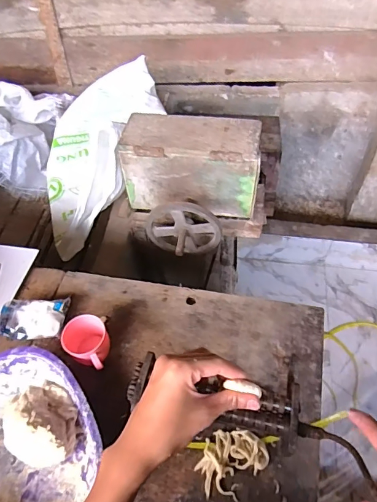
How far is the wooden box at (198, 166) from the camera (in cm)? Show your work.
Endpoints: (120, 164), (260, 164)
Actual size ≈ 38.0 cm
Size in pixels = 260 − 120 = 140 px
Focal length ≈ 400 px
Depth = focal length × actual size ÷ size in pixels = 400 × 38.0 ÷ 140 = 108.6 cm
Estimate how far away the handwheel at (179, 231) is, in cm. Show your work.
Endpoints: (144, 227), (221, 227)
Actual size ≈ 20.0 cm
Size in pixels = 221 − 144 = 77 px
Depth = focal length × actual size ÷ size in pixels = 400 × 20.0 ÷ 77 = 103.9 cm
